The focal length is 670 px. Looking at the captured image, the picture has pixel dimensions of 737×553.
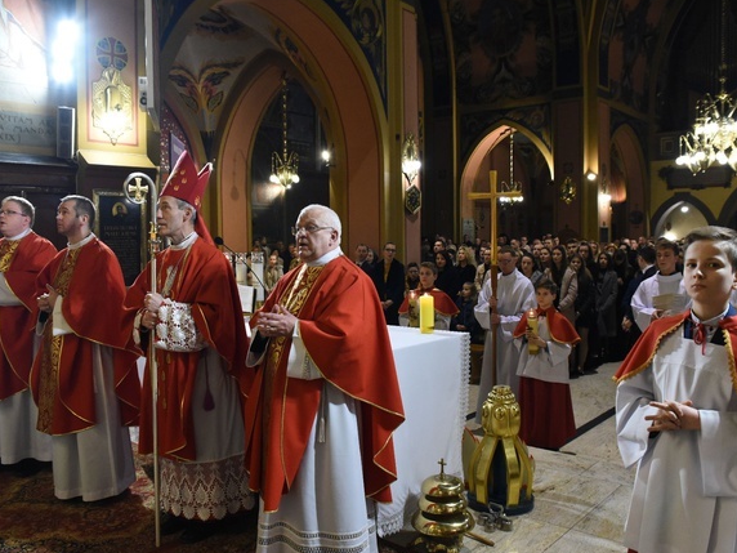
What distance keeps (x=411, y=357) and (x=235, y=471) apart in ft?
3.83

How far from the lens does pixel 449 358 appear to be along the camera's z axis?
409 cm

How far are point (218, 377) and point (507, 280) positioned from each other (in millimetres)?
3234

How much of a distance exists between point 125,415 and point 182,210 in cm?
148

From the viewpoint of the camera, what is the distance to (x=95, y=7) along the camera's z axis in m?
7.09

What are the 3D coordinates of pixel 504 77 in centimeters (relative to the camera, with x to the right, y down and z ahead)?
(365, -534, 1796)

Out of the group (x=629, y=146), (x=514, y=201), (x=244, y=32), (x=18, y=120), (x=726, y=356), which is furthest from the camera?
(x=514, y=201)

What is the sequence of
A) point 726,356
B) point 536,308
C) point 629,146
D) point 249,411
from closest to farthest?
point 726,356 → point 249,411 → point 536,308 → point 629,146

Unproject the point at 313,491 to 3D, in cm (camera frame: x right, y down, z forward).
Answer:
(-26, 100, 311)

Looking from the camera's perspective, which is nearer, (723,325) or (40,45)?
(723,325)

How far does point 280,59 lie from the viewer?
14.4 metres

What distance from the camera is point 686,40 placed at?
20898 mm

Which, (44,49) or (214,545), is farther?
(44,49)

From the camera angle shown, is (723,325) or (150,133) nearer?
(723,325)

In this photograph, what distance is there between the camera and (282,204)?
61.6 ft

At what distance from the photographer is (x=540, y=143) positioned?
17742 millimetres

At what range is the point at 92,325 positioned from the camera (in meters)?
4.11

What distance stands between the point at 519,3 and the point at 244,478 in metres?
16.4

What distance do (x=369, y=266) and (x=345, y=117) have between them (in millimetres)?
3583

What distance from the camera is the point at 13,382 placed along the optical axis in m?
4.75

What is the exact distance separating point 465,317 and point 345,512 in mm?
4979

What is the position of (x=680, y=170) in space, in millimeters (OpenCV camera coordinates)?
(9652, -3265, 20719)

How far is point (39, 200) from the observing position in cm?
706
